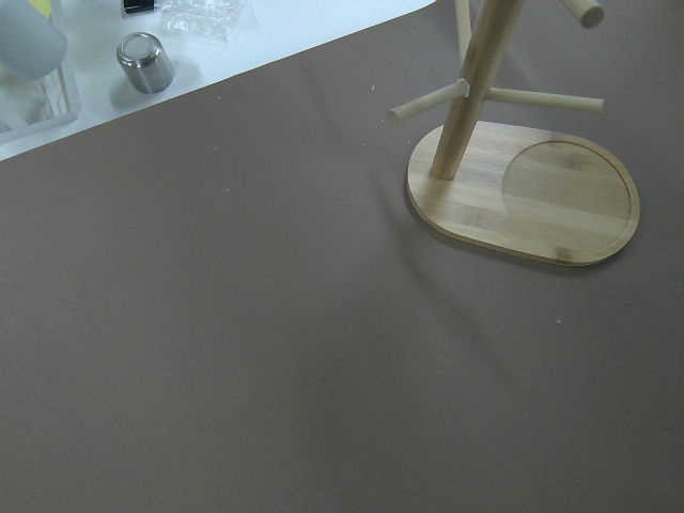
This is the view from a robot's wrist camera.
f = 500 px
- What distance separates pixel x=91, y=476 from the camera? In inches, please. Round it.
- Approximately 16 in.
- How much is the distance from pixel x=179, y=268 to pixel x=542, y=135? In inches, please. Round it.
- Estimated: 15 in.
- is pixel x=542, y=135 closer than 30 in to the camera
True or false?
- True
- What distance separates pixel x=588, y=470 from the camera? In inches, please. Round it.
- 16 in or so.
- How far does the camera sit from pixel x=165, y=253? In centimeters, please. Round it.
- 46 cm, roughly.
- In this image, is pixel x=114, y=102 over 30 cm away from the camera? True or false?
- True
